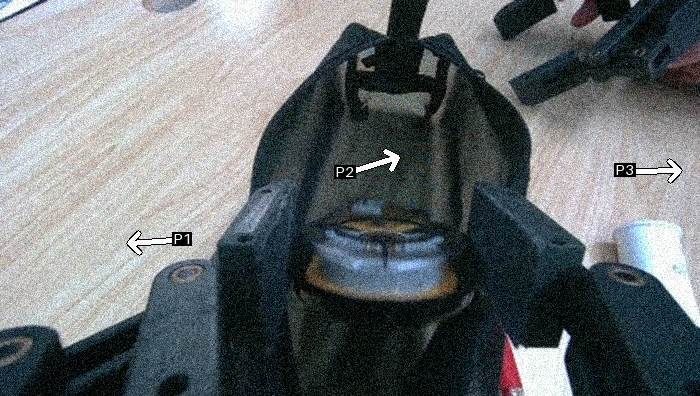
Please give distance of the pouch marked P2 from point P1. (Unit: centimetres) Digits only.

15.4

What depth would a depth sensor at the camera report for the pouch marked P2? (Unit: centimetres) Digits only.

21.5

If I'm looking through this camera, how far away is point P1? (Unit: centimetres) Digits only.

18.5

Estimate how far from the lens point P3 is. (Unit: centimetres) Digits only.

21.3

